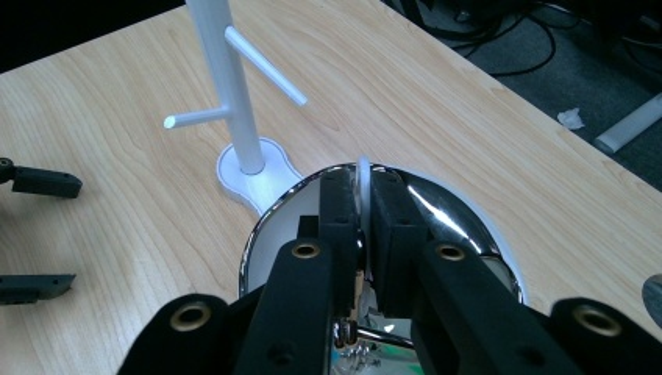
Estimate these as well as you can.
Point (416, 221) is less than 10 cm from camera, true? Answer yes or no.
yes
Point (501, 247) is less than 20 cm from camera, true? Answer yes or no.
yes
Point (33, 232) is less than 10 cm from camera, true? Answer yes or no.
no
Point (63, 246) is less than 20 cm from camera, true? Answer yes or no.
no
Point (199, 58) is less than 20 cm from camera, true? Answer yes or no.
no
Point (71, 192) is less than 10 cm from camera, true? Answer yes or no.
no
